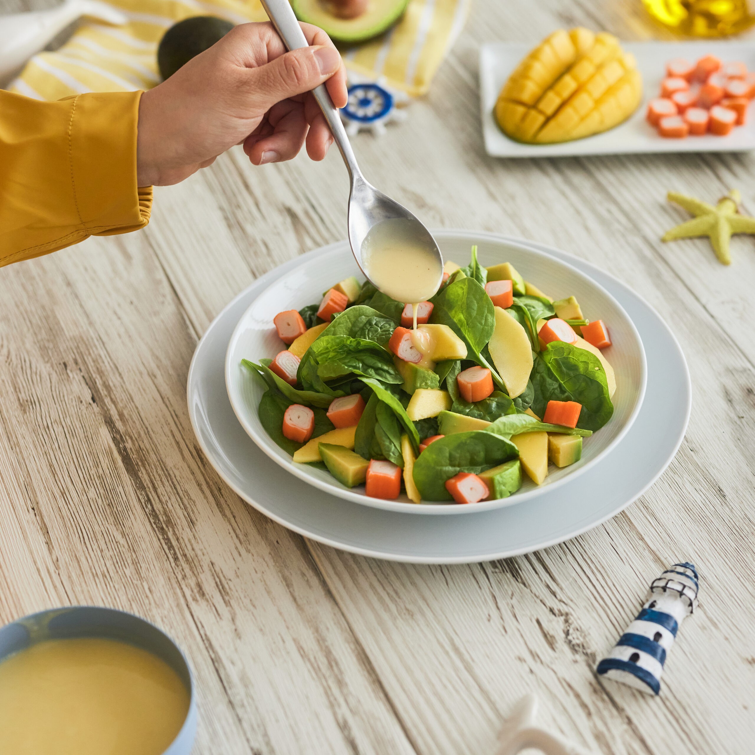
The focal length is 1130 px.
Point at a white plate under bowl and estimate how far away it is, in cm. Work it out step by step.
Position in the image: (447, 531)
Edges: (209, 460), (677, 448)
Size in the image = √((677 - 209)² + (460 - 448)²) = 468 px
Real size ≈ 22.7 cm
Distance = focal length × real size / size in the image = 1130 × 22.7 / 468 = 54.8 cm
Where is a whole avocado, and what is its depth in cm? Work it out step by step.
Position in the image: (189, 42)
Edges: (157, 63), (223, 19)
Size in the image = √((223 - 157)² + (63 - 19)²) = 79 px
Real size ≈ 5.8 cm
Distance = focal length × real size / size in the image = 1130 × 5.8 / 79 = 83.0 cm
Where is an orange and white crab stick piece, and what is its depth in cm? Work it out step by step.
Position in the image: (467, 488)
Edges: (445, 483), (489, 493)
Size in the image = √((489 - 445)² + (493 - 483)²) = 45 px
Real size ≈ 2.1 cm
Distance = focal length × real size / size in the image = 1130 × 2.1 / 45 = 52.7 cm
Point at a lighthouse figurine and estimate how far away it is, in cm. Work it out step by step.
Position in the image: (653, 631)
Edges: (623, 682), (691, 565)
Size in the image = √((691 - 623)² + (682 - 565)²) = 135 px
Real size ≈ 6.1 cm
Distance = focal length × real size / size in the image = 1130 × 6.1 / 135 = 51.1 cm
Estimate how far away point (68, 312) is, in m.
0.691
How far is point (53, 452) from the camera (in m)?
0.604
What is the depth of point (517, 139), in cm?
79.5
